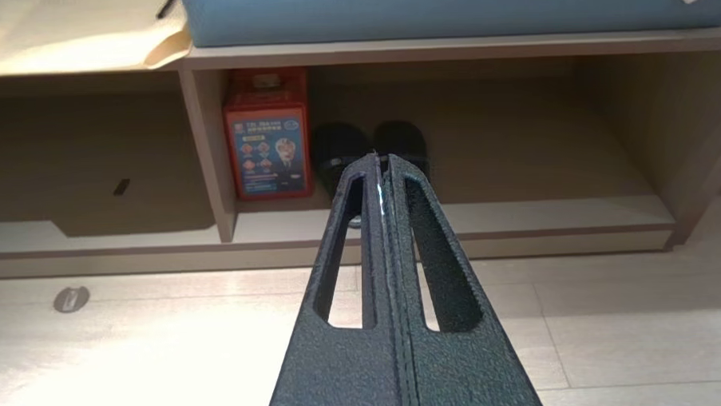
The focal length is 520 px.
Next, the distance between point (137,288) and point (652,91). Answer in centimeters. 100.8
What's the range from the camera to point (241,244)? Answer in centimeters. 89.3
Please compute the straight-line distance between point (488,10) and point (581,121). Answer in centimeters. 58.0
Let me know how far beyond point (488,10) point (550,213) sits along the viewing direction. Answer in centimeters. 28.6
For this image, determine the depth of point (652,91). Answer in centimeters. 98.2
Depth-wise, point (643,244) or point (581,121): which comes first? point (643,244)
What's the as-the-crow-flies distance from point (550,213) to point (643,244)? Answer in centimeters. 18.5
